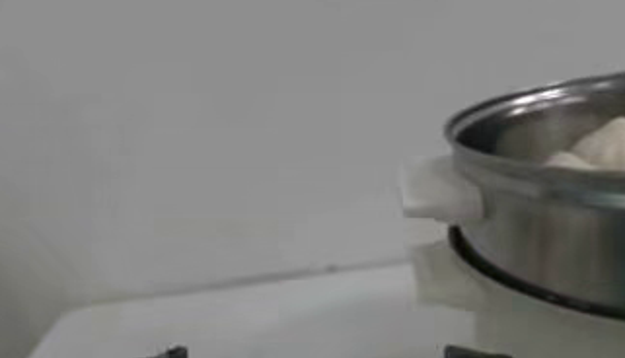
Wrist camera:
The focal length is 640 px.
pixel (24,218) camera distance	74.4 centimetres
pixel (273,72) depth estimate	70.9 centimetres
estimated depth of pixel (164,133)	72.2 centimetres
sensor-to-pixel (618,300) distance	29.9 centimetres
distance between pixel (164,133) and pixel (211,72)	8.7 centimetres
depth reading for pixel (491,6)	69.6 centimetres
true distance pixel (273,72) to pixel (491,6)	24.3 centimetres
